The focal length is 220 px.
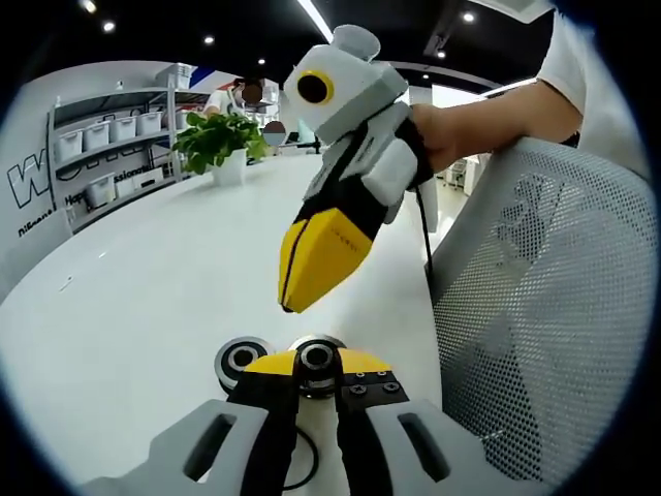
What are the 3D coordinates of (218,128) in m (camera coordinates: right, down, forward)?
(-0.370, -0.423, 0.596)

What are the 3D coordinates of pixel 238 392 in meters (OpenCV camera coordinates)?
(-0.035, 0.055, 0.068)

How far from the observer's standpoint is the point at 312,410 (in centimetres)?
10.8

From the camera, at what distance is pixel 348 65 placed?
0.320 ft

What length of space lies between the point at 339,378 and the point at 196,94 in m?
3.285

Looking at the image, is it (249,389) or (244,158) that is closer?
(249,389)

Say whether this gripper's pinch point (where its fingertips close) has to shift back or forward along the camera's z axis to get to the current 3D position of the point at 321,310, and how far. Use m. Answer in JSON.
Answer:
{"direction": "forward", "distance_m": 0.071}

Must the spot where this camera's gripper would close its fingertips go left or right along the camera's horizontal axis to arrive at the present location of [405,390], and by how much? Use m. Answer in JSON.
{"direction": "right", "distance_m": 0.048}

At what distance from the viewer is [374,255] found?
0.266m

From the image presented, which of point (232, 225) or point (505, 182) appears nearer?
point (505, 182)

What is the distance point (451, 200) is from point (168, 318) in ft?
13.657

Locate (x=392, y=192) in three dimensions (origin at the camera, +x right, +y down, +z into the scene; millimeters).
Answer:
(32, -29, 99)

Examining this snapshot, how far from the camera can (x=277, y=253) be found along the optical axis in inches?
10.80

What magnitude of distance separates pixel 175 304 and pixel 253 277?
0.310 feet

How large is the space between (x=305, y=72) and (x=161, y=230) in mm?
433

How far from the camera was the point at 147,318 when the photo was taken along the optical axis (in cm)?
16.1

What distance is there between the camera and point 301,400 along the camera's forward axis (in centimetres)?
11.4

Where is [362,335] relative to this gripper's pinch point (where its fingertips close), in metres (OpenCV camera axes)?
(0.024, 0.006, 0.045)

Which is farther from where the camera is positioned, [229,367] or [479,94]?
[479,94]

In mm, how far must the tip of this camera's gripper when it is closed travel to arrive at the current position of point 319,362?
12

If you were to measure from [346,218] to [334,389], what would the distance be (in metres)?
0.097

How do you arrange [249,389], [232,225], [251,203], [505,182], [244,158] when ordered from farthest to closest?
[244,158]
[251,203]
[232,225]
[505,182]
[249,389]

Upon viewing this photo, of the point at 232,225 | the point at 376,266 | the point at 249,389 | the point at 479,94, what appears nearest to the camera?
the point at 249,389

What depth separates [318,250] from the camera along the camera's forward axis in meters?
0.093

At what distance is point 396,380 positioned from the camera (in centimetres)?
7.8

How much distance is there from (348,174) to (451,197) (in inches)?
171.08

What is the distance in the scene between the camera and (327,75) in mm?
106
